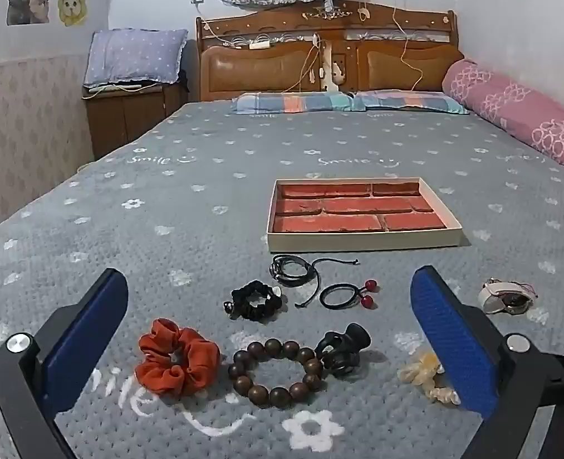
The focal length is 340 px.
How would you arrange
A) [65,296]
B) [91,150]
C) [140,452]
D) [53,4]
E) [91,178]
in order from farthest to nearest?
1. [91,150]
2. [53,4]
3. [91,178]
4. [65,296]
5. [140,452]

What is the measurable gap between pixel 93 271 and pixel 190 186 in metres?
0.371

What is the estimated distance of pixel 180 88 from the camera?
6.577 feet

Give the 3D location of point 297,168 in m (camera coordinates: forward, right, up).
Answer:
(0.918, 0.042, 0.163)

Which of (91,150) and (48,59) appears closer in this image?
(48,59)

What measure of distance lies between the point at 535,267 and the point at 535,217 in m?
0.203

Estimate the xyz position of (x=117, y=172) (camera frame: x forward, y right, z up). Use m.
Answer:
(0.909, -0.477, 0.153)

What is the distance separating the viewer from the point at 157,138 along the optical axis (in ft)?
4.189

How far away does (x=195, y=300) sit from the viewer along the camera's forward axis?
449mm

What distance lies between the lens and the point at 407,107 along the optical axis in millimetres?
1661

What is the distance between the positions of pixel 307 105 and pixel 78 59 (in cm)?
149.5

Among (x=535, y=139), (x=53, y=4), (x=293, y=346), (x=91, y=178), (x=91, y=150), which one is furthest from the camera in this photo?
(x=91, y=150)

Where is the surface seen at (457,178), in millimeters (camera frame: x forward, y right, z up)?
(811, 461, 119)

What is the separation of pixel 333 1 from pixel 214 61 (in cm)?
88.0

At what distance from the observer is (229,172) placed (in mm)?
895

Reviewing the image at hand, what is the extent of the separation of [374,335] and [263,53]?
200.2 centimetres

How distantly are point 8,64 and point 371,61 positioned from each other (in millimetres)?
2092

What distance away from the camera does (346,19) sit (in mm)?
1902

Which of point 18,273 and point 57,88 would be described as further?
point 57,88

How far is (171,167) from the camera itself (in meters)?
0.940

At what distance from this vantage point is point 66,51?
5.178 feet

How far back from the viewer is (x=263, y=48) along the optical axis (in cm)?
196.3

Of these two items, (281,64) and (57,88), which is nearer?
(57,88)
